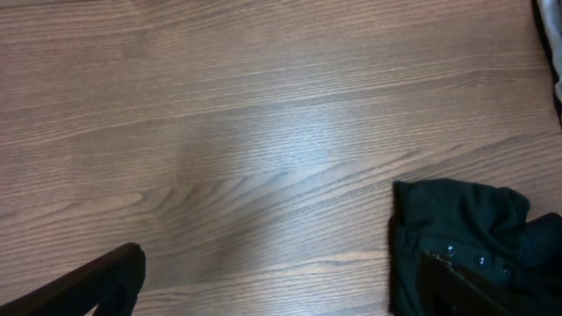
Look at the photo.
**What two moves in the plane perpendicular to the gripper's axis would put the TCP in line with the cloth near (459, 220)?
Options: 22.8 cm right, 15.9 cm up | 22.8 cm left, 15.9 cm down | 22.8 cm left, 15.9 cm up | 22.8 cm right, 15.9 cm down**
22.8 cm right, 15.9 cm down

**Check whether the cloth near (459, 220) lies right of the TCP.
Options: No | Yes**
Yes

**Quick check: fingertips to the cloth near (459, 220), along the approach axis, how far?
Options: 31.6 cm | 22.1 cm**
22.1 cm

